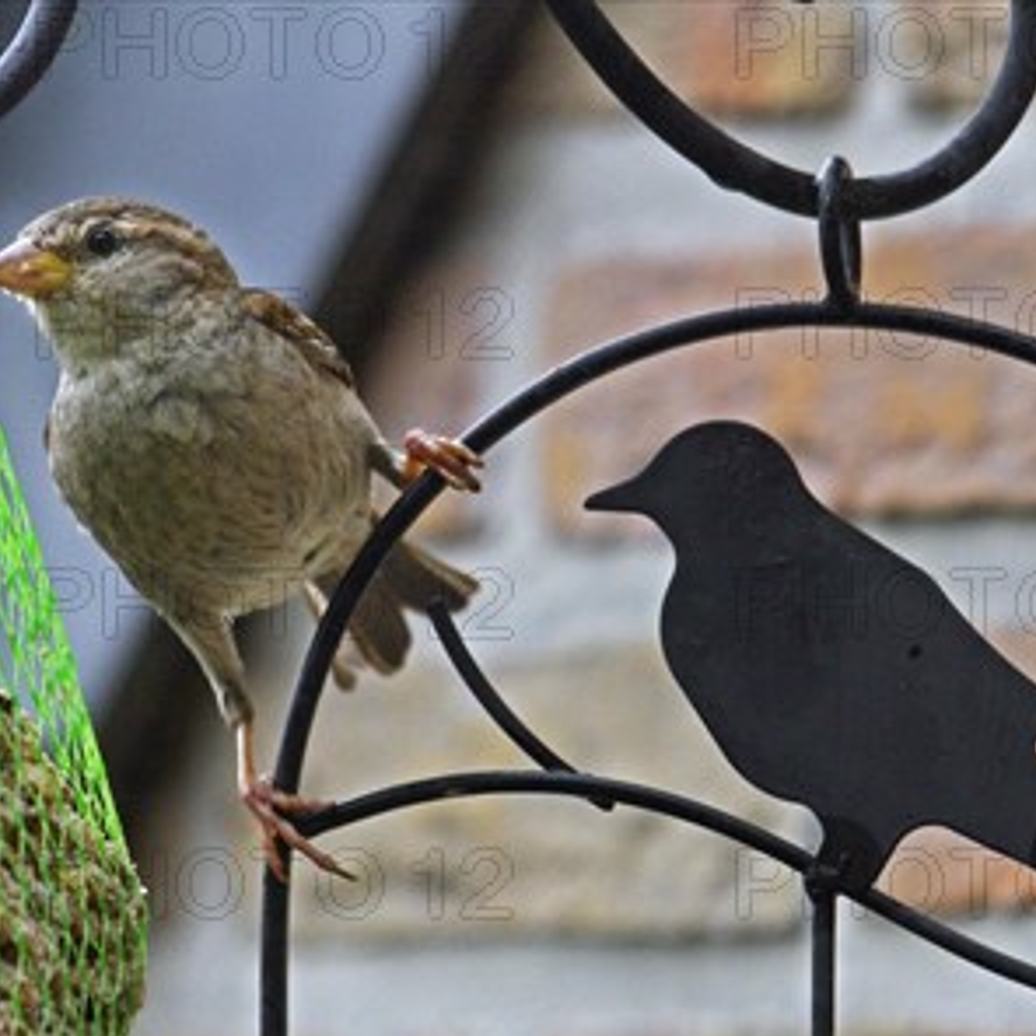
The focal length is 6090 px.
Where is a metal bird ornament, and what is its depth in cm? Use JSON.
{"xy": [873, 684], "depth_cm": 110.6}
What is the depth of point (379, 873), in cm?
140.4
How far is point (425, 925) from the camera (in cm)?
139.6
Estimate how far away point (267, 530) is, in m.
1.365
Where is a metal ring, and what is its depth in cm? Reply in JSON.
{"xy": [838, 232], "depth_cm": 106.9}
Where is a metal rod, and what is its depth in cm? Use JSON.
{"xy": [859, 897], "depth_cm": 109.6}
